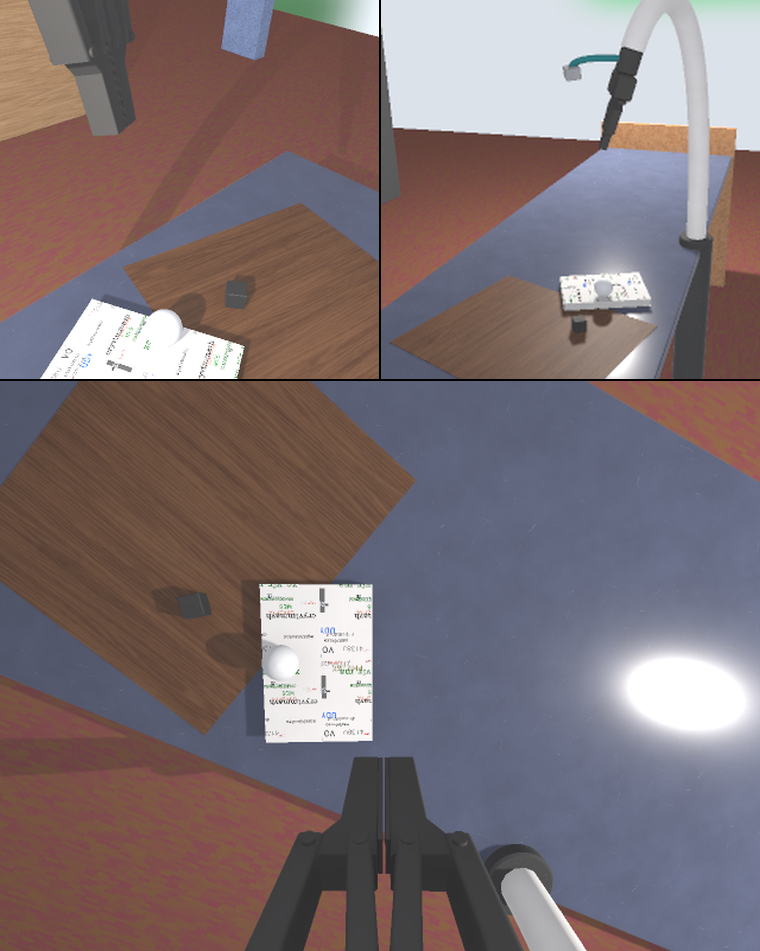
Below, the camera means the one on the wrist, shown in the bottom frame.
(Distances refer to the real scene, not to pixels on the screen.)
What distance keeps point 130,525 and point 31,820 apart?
46.41 inches

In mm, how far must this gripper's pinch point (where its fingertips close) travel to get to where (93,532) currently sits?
467

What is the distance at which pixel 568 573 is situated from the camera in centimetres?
46.8

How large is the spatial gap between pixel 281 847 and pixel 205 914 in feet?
1.042

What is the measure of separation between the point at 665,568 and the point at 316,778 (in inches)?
19.88

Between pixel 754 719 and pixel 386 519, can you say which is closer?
pixel 386 519

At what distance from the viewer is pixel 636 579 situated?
47.4 cm

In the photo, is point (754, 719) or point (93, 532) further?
point (754, 719)

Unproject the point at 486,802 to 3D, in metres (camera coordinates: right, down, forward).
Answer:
(0.139, 0.179, 0.501)

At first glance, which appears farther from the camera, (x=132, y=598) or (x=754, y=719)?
(x=754, y=719)

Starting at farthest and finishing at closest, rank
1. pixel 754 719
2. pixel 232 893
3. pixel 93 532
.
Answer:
1. pixel 232 893
2. pixel 754 719
3. pixel 93 532

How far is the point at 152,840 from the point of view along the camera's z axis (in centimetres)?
115.0

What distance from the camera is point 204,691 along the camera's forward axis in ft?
1.513

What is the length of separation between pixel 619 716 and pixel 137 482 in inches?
25.24

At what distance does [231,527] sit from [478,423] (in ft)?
1.005

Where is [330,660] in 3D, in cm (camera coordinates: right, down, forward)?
(-5.7, -0.6, 44.8)

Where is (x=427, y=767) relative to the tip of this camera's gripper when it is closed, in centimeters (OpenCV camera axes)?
(6.0, 8.6, 33.6)

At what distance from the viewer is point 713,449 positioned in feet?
3.580

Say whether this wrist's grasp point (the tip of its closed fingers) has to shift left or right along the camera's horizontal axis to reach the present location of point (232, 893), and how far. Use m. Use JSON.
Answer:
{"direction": "left", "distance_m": 0.454}

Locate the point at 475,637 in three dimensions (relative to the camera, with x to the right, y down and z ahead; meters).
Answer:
(0.117, -0.036, 0.472)

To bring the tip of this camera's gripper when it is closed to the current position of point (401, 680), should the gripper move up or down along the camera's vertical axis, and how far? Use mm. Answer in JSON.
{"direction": "up", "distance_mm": 26}

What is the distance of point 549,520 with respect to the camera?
0.458m

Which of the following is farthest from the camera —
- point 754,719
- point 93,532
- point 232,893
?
point 232,893

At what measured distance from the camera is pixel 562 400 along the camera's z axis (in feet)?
1.449

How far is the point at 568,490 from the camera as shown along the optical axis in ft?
1.494

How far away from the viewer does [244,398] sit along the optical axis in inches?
16.61

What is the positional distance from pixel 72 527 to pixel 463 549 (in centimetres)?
44.3
